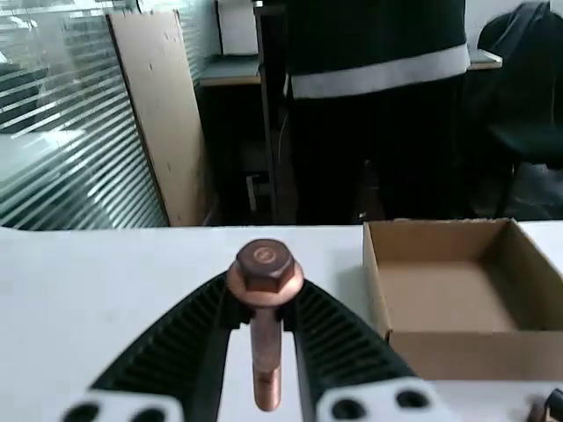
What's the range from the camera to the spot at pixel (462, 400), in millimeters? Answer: That's 292 millimeters.
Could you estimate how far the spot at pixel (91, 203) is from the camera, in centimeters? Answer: 85.7 centimeters or so.
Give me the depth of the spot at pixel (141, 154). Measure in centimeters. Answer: 103.7 centimeters, roughly.
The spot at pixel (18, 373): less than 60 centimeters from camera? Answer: yes
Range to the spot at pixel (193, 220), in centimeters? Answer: Looks like 128.5 centimeters.
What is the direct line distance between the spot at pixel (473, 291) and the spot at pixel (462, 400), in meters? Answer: approx 0.127 meters
